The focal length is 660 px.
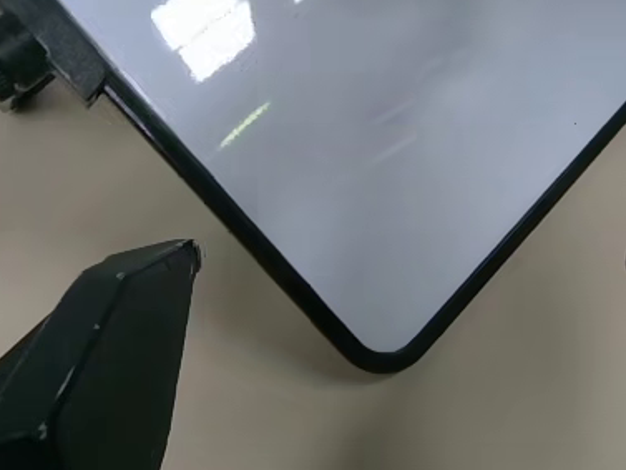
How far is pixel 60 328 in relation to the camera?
0.071m

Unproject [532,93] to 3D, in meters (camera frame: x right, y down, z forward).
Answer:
(0.054, -0.035, 0.156)

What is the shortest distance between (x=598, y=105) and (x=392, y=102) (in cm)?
5.6

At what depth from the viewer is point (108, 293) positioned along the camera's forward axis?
76 millimetres

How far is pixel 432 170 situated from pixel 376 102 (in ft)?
0.066

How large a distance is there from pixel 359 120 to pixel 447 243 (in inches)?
1.34

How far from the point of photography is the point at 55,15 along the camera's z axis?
0.426 feet

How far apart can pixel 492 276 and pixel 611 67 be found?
0.065 metres

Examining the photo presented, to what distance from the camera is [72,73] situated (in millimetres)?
130

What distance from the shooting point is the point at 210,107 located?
13.7 centimetres

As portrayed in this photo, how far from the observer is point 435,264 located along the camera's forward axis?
14.6 cm

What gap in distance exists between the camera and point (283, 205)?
0.452ft

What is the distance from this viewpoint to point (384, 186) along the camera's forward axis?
0.473 ft

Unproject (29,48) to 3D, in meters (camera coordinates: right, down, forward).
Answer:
(-0.054, -0.036, 0.128)

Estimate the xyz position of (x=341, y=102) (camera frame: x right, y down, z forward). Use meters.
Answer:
(0.006, -0.029, 0.144)

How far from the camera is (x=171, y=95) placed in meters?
0.136

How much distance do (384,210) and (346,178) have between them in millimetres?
11

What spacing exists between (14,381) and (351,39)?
0.106 m
